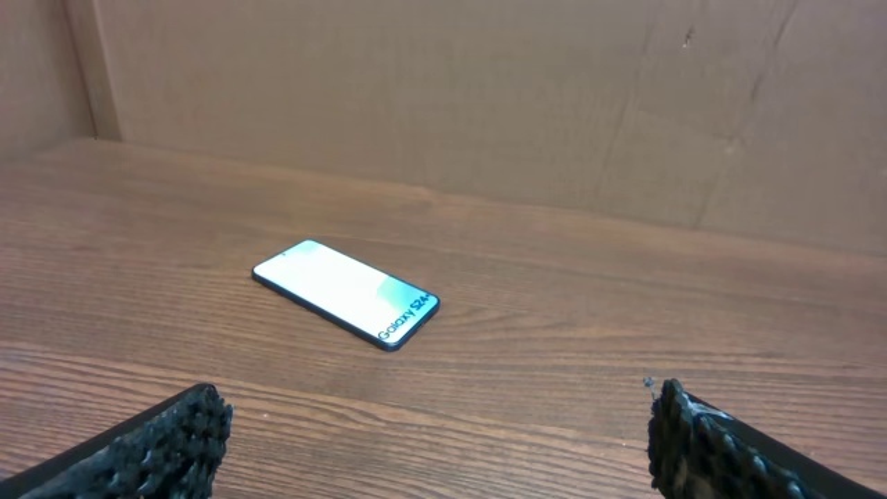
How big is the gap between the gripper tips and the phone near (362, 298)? ~29.8cm
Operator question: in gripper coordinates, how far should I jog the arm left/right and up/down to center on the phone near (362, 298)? 7.0cm left / 13.4cm down
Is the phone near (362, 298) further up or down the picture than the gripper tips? up
